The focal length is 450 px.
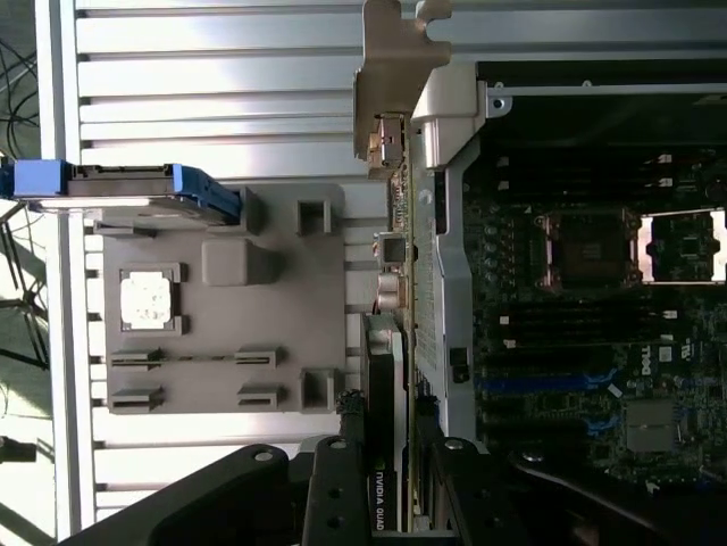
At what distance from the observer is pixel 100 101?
41.2cm

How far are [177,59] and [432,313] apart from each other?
0.34m

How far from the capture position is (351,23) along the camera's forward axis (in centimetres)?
41.0

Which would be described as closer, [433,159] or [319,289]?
[433,159]

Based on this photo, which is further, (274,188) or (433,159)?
(274,188)

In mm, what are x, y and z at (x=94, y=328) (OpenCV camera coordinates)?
(-248, 46, 412)

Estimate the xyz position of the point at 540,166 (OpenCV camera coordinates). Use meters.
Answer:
(0.159, -0.100, 0.398)

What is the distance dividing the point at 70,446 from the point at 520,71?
0.48 meters

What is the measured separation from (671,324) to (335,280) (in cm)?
30.7

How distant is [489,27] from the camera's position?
1.352 feet

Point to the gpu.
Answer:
[392, 286]

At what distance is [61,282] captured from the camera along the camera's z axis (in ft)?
1.34

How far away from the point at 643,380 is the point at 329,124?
37.0cm

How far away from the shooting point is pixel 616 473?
0.40 metres

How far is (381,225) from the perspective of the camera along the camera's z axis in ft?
1.35

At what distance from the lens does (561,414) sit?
0.40m

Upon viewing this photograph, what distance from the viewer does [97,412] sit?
0.41 metres
